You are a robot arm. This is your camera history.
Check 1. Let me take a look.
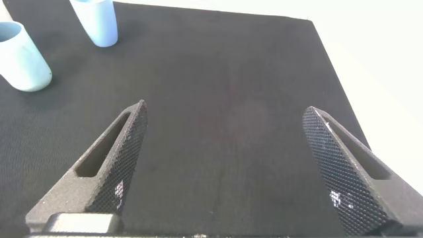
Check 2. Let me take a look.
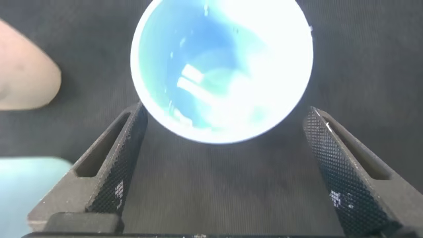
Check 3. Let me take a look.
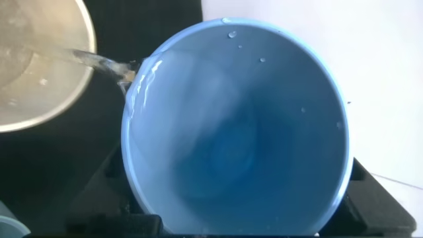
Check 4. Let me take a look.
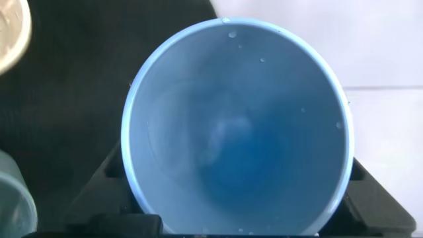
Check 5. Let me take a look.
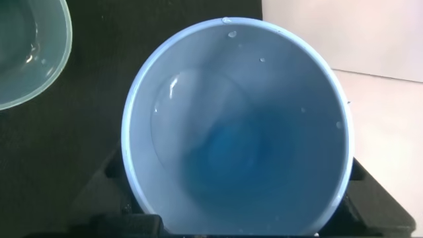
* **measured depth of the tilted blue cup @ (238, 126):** 0.126 m
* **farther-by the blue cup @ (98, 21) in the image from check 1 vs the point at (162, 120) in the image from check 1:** 0.066 m
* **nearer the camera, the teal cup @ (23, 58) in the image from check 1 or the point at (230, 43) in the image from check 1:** the teal cup @ (23, 58) in the image from check 1
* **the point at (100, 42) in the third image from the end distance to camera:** 0.218 m
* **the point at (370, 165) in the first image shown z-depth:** 0.085 m
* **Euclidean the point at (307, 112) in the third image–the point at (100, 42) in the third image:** 0.213 m
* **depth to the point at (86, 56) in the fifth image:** 0.193 m
